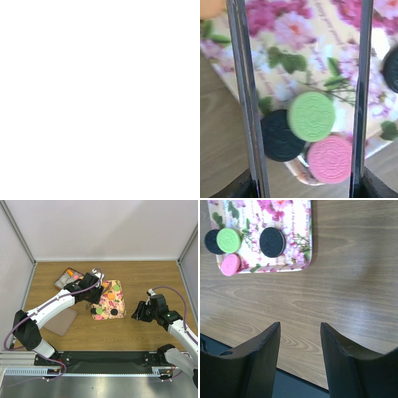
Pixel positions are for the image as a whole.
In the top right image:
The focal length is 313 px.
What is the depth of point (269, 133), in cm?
26.7
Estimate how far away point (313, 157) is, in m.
0.287
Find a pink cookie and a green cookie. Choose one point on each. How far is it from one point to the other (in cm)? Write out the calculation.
Pink cookie: at (332, 158), depth: about 28.5 cm
Green cookie: at (313, 116), depth: about 27.4 cm
Offset in the image plane: about 4.2 cm
Depth offset = 28.5 - 27.4 = 1.1 cm
Total distance = sqrt(offset in the image plane^2 + depth offset^2) = sqrt(4.2^2 + 1.1^2) = 4.3 cm
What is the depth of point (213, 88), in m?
0.284
